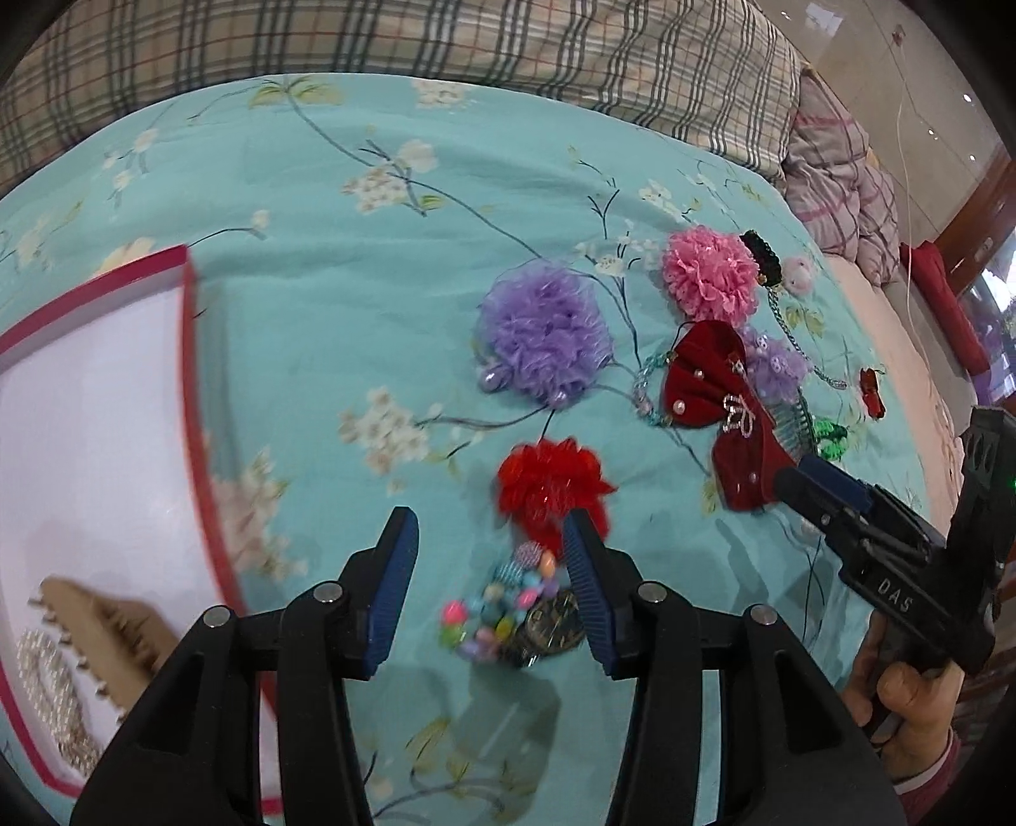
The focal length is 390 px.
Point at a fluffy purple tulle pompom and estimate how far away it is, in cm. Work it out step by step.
Position in the image: (541, 331)
Opposite edges: (480, 316), (612, 350)
Size in pixels = √((612 − 480)² + (350 − 316)²) = 136 px
Actual size ≈ 7.7 cm
Depth = focal length × actual size / size in pixels = 390 × 7.7 / 136 = 22.1 cm
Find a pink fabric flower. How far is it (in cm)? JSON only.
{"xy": [710, 274], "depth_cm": 23.7}
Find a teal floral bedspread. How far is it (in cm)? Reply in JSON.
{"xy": [350, 216], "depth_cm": 22.5}
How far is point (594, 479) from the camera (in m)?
0.18
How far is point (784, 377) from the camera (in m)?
0.20
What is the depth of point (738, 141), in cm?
42.8
